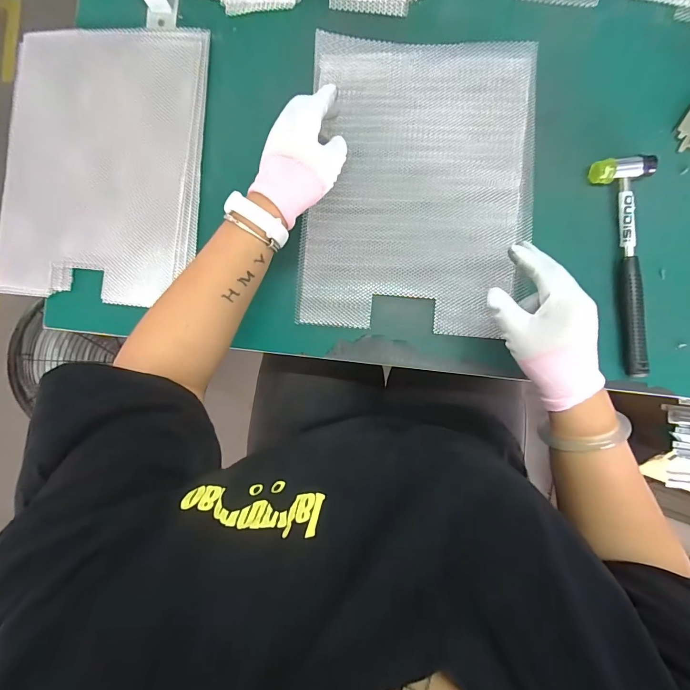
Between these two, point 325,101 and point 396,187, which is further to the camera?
point 396,187

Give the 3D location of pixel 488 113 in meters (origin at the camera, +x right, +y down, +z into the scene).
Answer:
(0.161, -0.261, 0.419)

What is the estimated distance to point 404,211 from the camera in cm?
44.3

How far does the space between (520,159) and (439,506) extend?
368 mm

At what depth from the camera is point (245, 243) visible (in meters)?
0.364

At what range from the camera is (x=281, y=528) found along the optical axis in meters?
0.238

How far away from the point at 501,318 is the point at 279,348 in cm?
25.1

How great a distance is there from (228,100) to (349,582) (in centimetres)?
53.7

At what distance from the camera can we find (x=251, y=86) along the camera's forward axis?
47.5cm

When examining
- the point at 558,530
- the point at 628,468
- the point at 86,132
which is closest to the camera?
the point at 558,530

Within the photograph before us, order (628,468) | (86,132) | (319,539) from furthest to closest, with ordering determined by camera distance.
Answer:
(86,132) > (628,468) > (319,539)

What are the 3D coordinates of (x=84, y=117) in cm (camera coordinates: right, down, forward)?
(-33.0, -28.7, 47.2)

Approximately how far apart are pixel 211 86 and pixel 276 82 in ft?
0.268

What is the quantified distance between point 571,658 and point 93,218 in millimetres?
612

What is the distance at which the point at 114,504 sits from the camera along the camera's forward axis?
0.222 metres

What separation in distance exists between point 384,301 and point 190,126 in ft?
1.070

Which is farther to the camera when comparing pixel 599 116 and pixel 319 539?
pixel 599 116

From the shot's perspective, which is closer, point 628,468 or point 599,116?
point 628,468

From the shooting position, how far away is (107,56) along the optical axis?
46.2 cm

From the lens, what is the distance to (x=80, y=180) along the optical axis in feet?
1.559

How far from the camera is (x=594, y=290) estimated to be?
45.0 centimetres

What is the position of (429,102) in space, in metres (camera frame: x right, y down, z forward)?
(0.097, -0.279, 0.429)

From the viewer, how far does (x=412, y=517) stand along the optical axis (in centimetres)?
25.6
